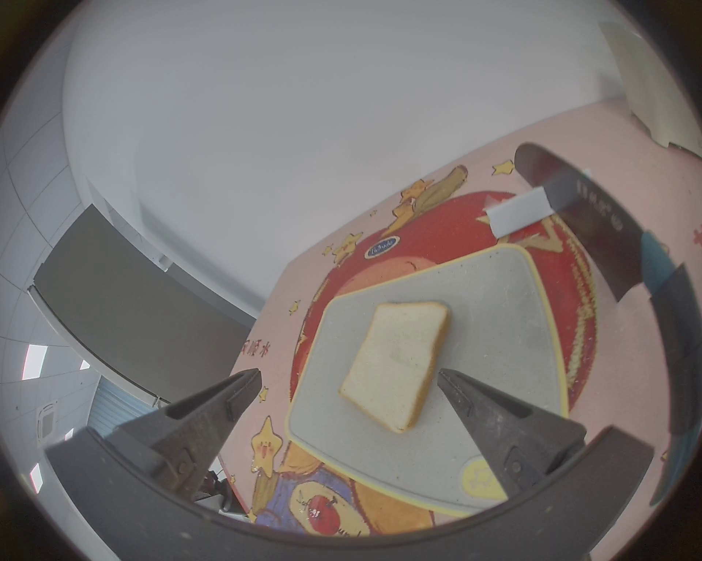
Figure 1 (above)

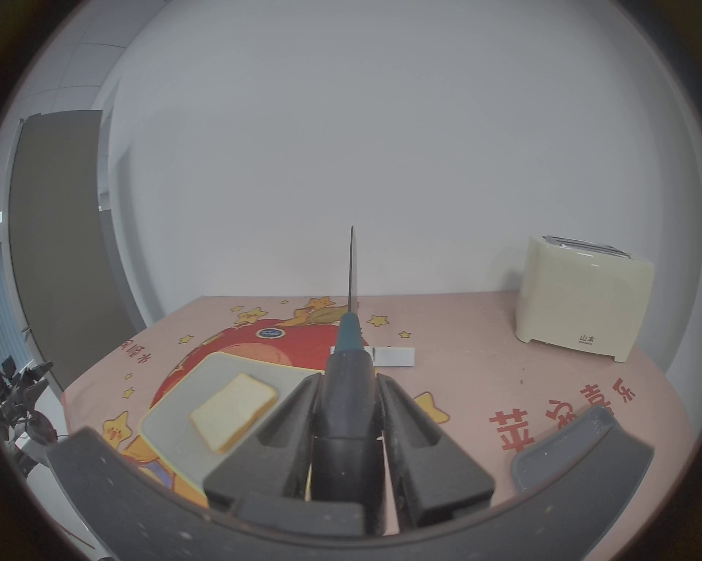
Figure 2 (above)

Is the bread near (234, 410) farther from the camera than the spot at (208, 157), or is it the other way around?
spot at (208, 157)
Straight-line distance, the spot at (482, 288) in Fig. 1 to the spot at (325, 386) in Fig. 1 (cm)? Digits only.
18.3
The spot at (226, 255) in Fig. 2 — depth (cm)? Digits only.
52.0
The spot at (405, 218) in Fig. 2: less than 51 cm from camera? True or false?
True.
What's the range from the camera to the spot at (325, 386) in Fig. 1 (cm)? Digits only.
19.1
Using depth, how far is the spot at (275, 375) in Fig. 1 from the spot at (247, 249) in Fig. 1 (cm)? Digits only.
55.5
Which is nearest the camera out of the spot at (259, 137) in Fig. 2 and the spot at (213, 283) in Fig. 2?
spot at (259, 137) in Fig. 2
